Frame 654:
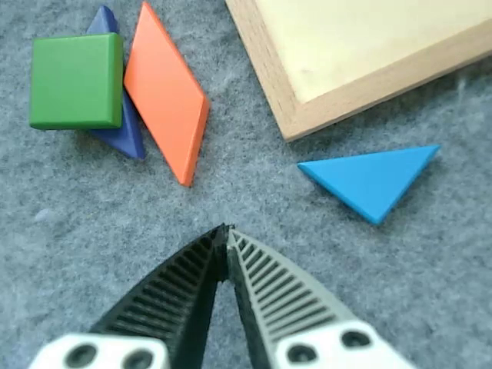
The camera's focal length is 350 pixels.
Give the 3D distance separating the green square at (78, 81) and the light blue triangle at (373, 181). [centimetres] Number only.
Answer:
11.0
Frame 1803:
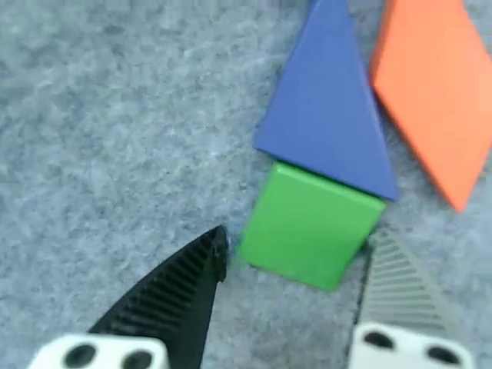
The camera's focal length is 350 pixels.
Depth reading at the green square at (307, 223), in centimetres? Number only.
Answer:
10.0
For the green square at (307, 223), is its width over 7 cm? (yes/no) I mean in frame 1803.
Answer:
no
